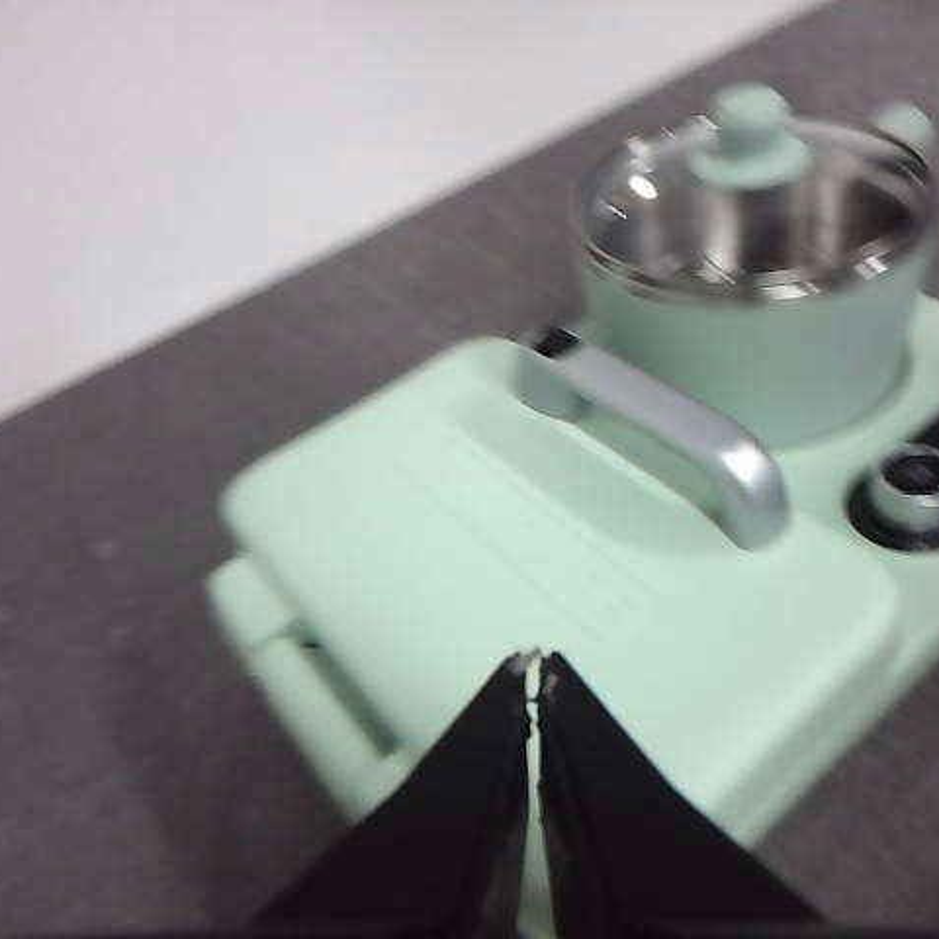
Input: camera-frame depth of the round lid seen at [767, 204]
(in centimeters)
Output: About 39.4 centimeters
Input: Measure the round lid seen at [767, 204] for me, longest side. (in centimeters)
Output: About 15.4 centimeters
